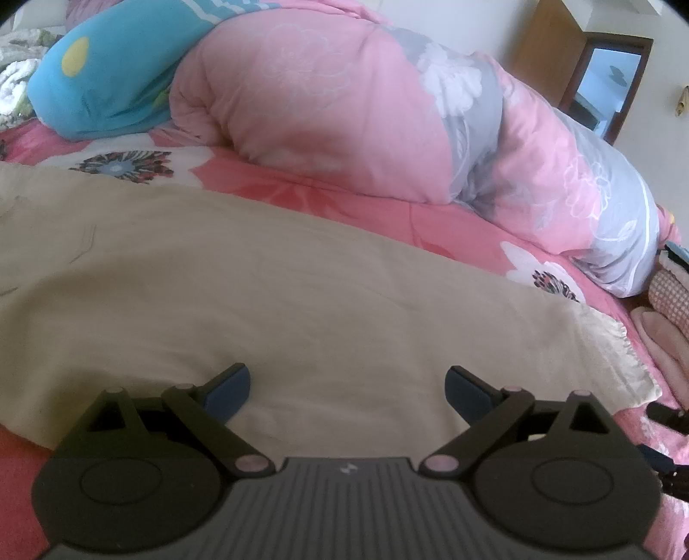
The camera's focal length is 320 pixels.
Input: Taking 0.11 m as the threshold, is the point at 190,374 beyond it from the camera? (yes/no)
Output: Yes
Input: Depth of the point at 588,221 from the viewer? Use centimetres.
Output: Around 41.1 cm.
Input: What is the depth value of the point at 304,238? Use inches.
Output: Roughly 10.4 in.
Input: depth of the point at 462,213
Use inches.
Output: Somewhere near 18.7 in.
